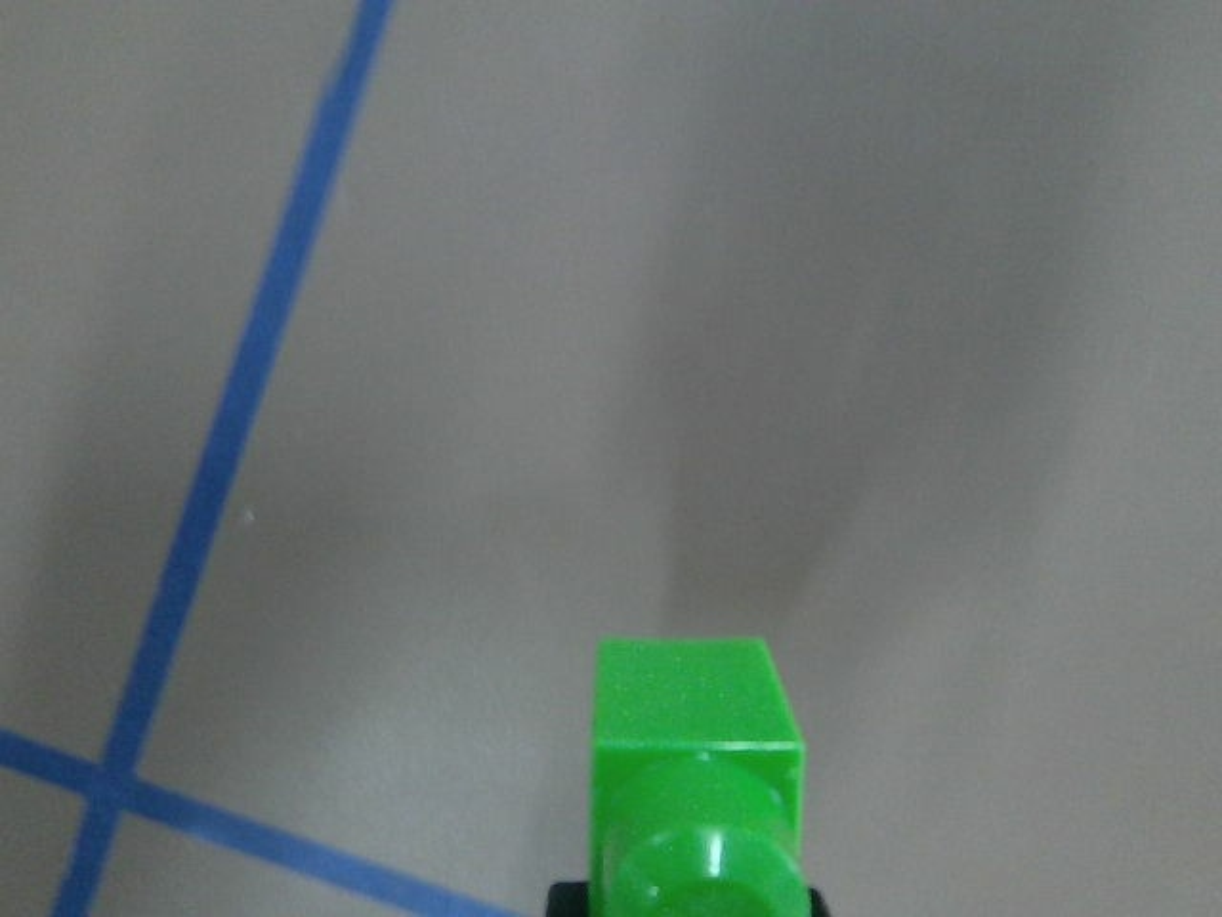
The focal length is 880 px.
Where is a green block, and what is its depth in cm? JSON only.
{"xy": [697, 740], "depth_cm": 13.6}
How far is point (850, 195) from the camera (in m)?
0.239
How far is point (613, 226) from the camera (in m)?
0.238
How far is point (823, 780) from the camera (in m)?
0.250
